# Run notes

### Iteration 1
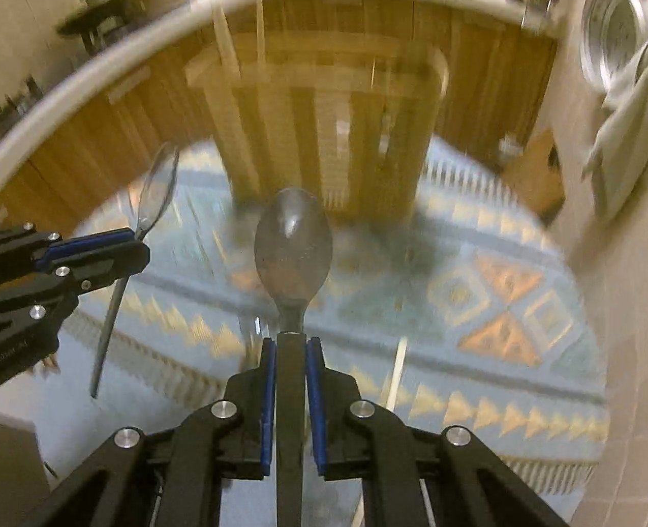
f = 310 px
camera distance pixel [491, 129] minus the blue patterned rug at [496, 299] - 803mm
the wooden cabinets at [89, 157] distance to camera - 536mm
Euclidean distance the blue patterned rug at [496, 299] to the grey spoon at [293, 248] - 216mm
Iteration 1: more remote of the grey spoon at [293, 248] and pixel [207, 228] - pixel [207, 228]

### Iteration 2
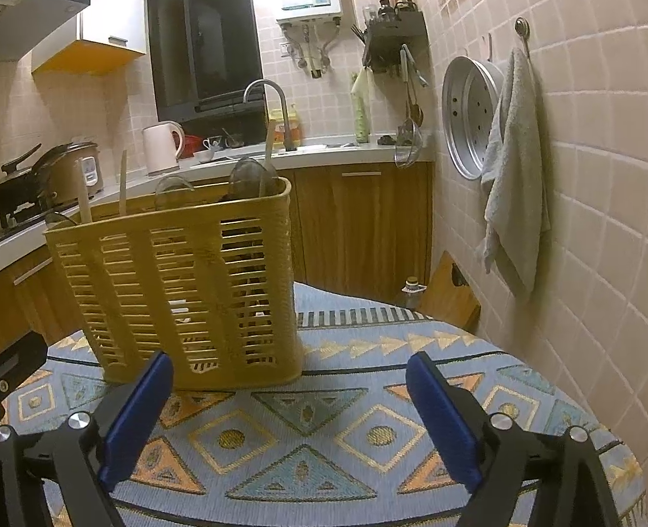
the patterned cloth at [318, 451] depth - 176mm
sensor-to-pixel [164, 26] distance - 1373mm
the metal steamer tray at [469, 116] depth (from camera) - 634mm
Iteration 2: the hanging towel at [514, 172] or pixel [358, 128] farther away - pixel [358, 128]
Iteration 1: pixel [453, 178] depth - 326mm
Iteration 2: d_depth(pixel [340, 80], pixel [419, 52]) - 608mm
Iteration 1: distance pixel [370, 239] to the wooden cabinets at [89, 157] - 660mm
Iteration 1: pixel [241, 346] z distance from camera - 242mm
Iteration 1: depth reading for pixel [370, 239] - 289mm
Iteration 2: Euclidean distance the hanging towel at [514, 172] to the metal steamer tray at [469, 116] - 329mm
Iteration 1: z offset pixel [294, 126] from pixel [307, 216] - 84mm
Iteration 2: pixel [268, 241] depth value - 186mm
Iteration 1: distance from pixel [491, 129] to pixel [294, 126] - 1186mm
